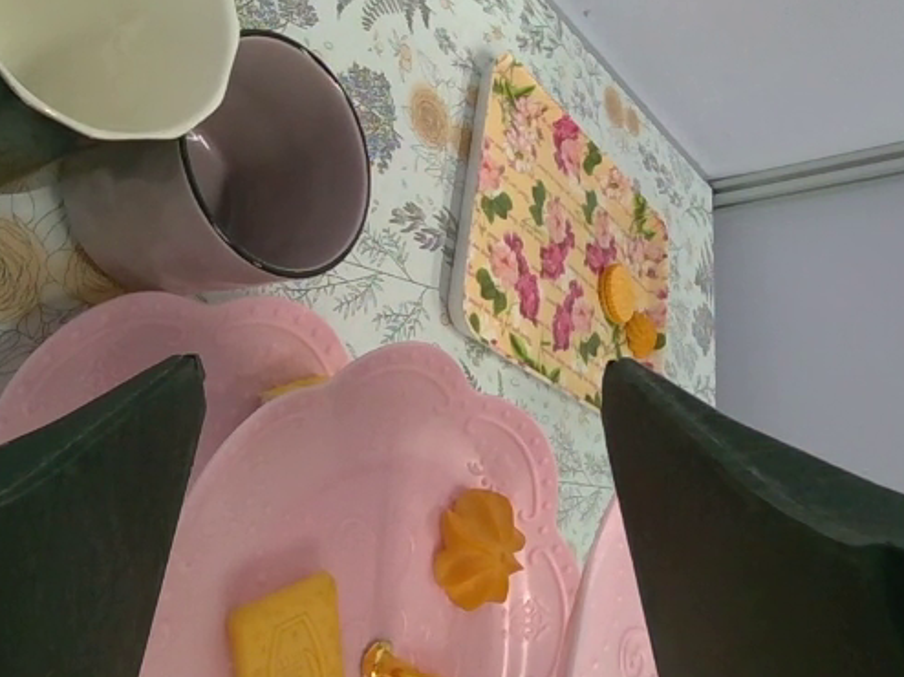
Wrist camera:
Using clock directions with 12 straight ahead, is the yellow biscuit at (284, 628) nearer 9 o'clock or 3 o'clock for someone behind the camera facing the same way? 9 o'clock.
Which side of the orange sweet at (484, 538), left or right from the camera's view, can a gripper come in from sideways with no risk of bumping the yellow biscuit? Right.
